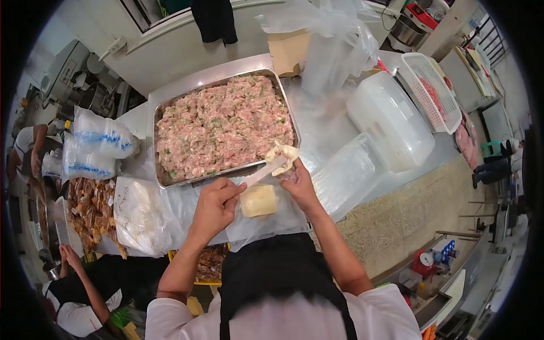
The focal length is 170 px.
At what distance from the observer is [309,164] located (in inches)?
22.06

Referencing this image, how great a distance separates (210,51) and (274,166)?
1315mm

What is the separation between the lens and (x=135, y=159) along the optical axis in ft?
1.95

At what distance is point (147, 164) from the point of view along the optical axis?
53.9cm

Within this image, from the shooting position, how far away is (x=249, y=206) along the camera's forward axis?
0.48 m

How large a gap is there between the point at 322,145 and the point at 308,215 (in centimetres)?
30.2

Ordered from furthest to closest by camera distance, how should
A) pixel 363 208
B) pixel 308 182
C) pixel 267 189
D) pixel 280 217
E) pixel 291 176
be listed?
1. pixel 363 208
2. pixel 280 217
3. pixel 267 189
4. pixel 291 176
5. pixel 308 182

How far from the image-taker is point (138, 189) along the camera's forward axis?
0.46 metres

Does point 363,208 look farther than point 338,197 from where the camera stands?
Yes

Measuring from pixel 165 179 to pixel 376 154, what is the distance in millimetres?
749

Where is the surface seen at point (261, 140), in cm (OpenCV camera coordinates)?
(-3.0, -8.4, 50.1)

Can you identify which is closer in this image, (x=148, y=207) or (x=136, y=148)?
(x=148, y=207)

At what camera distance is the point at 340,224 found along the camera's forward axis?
145.5cm

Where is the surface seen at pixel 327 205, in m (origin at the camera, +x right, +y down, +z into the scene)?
(0.179, 0.117, 0.536)

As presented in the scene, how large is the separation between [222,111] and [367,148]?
51.1cm

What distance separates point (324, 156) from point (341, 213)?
20.3cm

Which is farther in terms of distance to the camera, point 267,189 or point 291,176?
point 267,189

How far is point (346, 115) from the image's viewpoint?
608 mm

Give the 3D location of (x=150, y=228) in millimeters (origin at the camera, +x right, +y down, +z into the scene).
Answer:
(-404, 196, 455)

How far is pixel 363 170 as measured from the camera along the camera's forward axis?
1.859 feet

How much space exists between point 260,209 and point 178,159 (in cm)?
29.4

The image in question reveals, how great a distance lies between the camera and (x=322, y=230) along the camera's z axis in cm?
36.3

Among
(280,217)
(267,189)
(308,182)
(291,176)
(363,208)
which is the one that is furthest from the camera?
(363,208)
